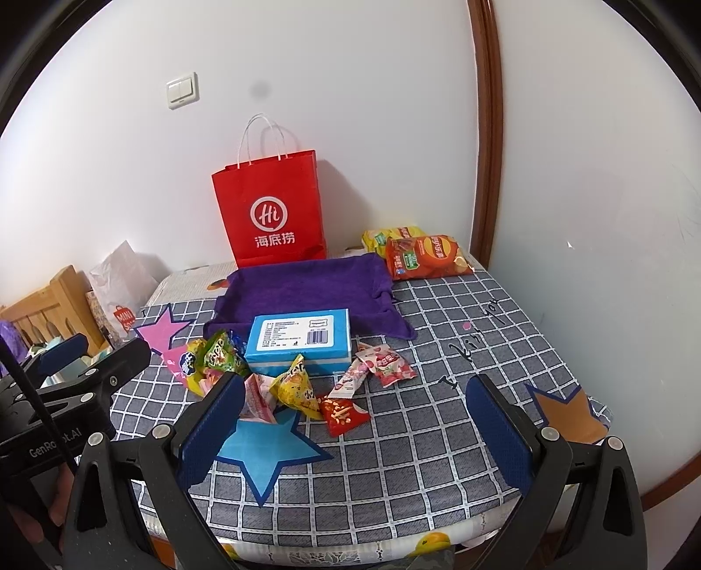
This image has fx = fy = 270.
Seen from the camera, the blue box at (300, 340) lies at a depth of 38.1 cm.
Going straight from the surface at (252, 177) to the surface at (503, 464) covers 59.5 cm.
The direct distance between the blue box at (300, 340) and the surface at (386, 407) works out to 15.4 cm.
Of the surface at (357, 239) and the surface at (503, 464), the camera is farther from the surface at (357, 239).
